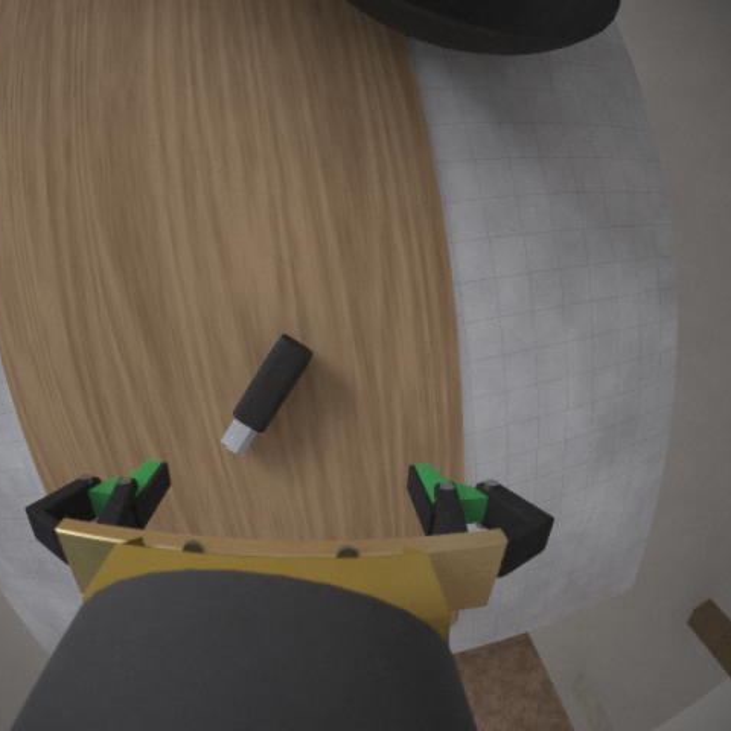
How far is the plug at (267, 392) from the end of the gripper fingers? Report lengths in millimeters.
41
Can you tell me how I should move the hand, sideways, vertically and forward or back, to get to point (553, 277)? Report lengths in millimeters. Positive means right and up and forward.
[123, 71, 48]
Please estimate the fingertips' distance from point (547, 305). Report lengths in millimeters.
142
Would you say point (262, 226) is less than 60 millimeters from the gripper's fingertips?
no
